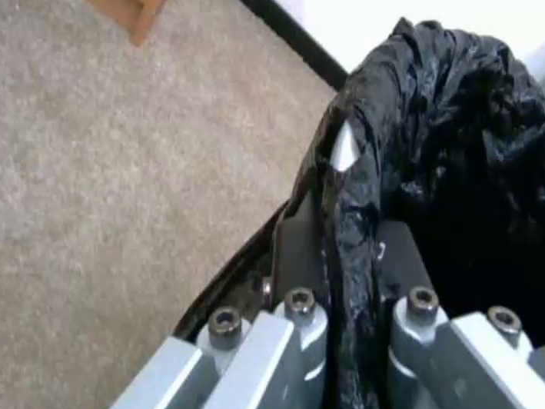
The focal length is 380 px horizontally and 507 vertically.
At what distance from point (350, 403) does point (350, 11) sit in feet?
2.922

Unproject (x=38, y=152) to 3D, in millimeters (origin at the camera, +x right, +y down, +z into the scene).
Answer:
(-254, -42, 432)

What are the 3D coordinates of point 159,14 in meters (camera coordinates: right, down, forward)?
(-0.194, -0.248, 0.676)

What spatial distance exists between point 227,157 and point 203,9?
0.951ft

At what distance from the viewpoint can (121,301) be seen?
41.1cm

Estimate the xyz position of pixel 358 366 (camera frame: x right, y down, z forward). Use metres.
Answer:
(0.020, 0.029, 0.087)

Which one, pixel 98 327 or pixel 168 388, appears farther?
pixel 98 327

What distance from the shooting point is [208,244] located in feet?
1.683

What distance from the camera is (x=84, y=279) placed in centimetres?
39.8

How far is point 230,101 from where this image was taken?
0.687m

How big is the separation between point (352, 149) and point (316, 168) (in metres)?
0.013

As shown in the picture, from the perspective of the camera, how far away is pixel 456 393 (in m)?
0.072

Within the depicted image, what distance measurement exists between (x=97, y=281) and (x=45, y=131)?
15.0 centimetres

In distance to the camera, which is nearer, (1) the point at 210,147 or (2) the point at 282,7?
(1) the point at 210,147

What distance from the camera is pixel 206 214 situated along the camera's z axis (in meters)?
0.534

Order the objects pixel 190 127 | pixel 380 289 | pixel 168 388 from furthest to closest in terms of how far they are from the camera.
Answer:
pixel 190 127 → pixel 380 289 → pixel 168 388

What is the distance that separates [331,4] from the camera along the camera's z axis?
0.871m

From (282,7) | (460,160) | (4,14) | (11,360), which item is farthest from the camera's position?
(282,7)

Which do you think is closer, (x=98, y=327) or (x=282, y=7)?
(x=98, y=327)

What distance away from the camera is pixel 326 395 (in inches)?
3.61

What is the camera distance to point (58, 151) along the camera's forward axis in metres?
0.446

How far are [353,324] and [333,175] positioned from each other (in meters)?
0.038
